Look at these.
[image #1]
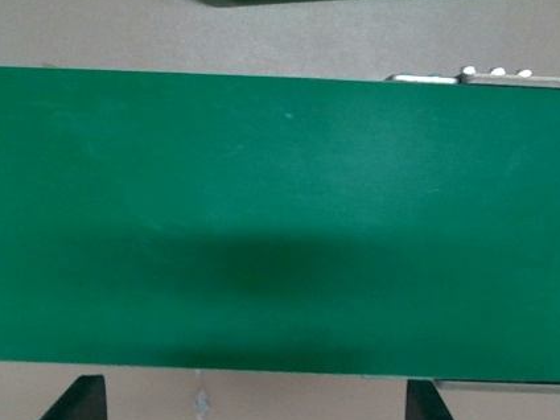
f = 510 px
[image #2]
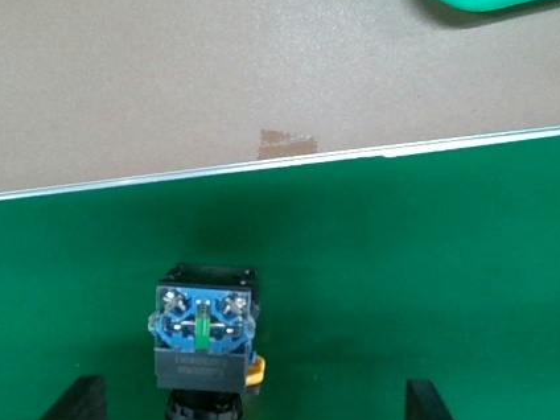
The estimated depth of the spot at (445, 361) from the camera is 20.2 cm.
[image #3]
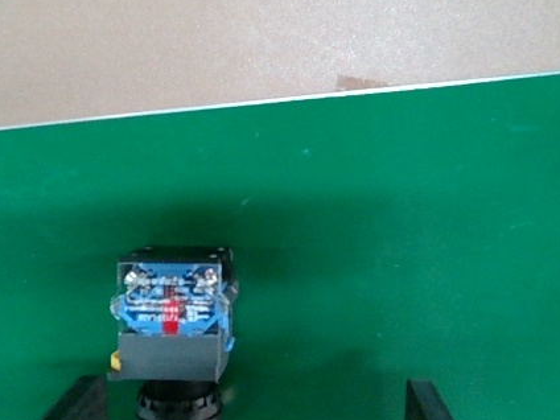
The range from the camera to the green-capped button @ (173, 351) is 15.0 cm.
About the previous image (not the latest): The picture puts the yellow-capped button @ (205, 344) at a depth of 15.8 cm.
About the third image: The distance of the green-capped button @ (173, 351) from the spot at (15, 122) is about 16.6 cm.
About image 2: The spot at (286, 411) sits 20.9 cm from the camera.
